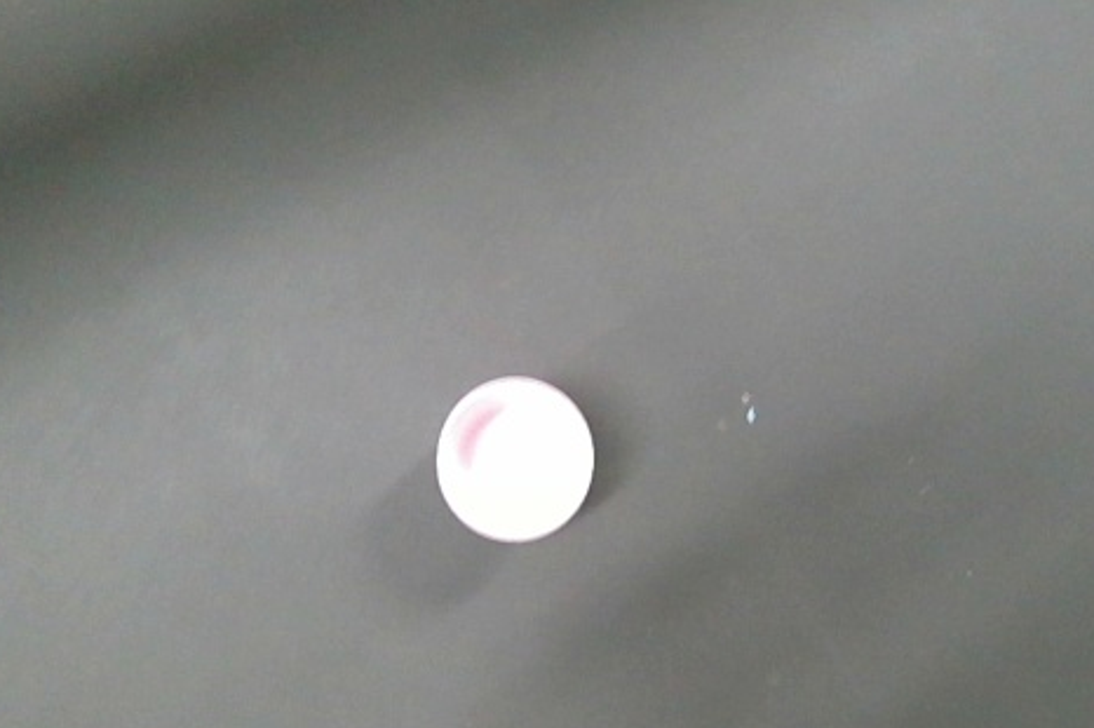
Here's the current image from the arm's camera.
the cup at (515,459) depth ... 47.5 cm
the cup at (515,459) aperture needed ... 8.3 cm
